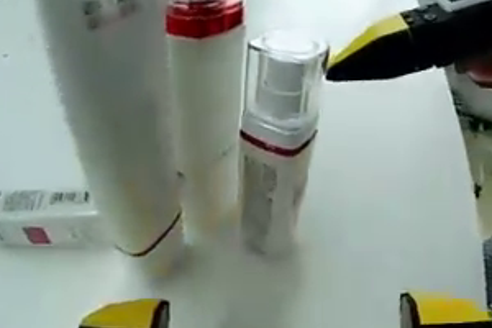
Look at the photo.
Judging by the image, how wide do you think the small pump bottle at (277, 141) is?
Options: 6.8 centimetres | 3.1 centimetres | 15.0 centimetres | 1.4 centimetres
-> 3.1 centimetres
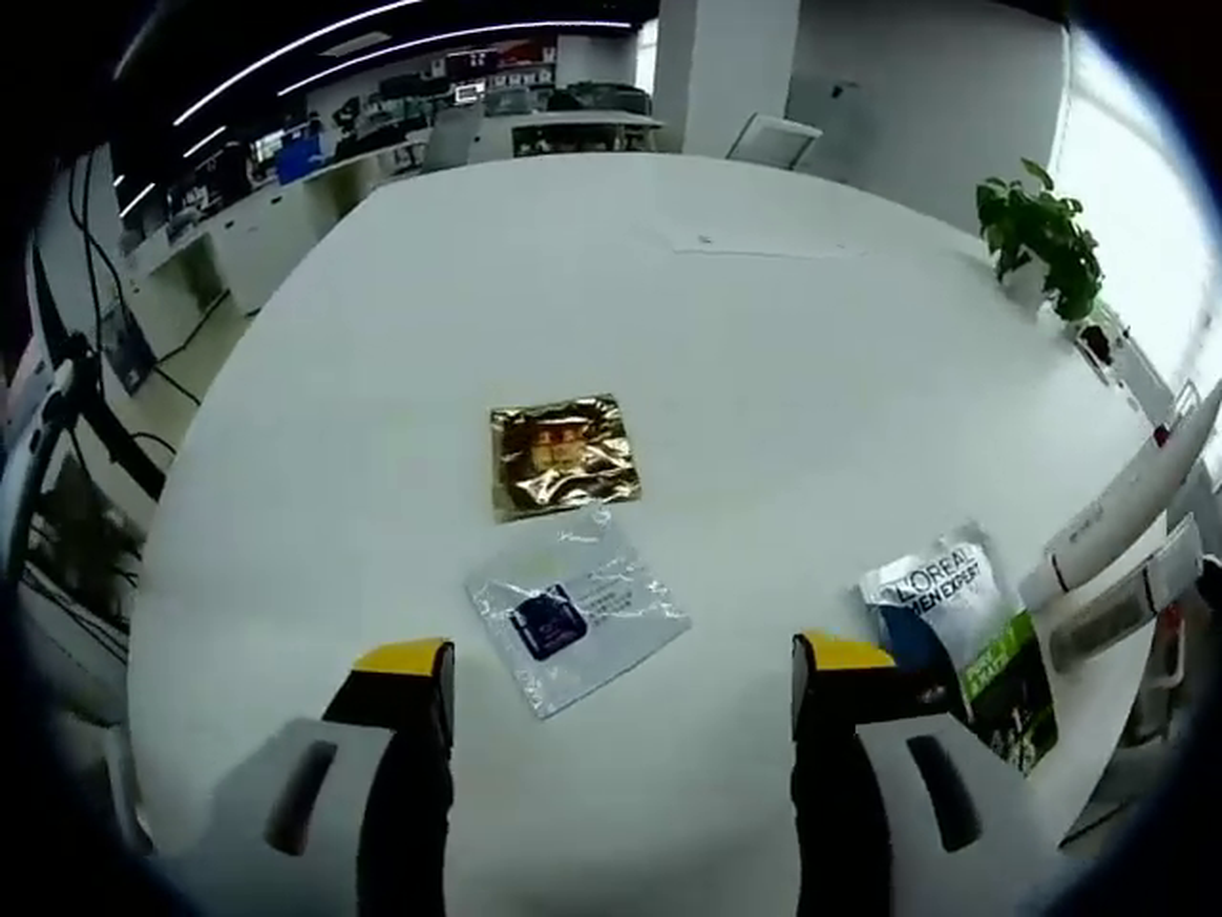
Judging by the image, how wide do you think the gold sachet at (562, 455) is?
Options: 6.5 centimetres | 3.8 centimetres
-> 6.5 centimetres
